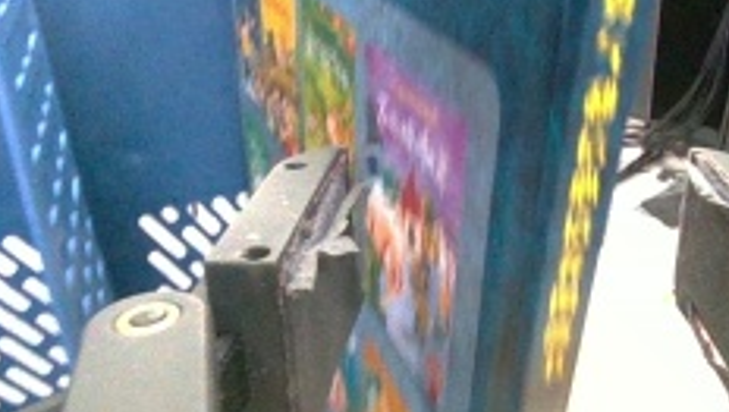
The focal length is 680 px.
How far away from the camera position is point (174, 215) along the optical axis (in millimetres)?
316

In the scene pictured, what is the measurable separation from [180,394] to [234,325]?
1.6 cm

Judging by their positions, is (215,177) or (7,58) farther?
(215,177)

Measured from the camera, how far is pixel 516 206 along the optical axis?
0.248 feet

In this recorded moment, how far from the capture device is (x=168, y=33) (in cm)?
27.9

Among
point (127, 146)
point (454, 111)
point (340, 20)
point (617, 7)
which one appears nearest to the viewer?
point (617, 7)

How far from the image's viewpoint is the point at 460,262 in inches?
3.61

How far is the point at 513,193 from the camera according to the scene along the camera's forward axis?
0.07 meters

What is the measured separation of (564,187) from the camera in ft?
0.23

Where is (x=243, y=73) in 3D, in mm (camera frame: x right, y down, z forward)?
(-45, -51, 273)

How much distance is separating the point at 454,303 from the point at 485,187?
22 millimetres

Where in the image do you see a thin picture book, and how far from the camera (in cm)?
(438, 149), 9.5 cm

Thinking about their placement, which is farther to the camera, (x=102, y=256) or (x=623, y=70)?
(x=102, y=256)

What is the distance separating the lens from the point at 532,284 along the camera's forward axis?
0.251ft

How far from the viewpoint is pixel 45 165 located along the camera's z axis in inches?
8.50

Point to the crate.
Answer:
[45, 70]

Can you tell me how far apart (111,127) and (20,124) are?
10.1cm

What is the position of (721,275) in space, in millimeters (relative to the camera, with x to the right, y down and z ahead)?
(51, 10, 91)

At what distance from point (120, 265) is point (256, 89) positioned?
11.9cm
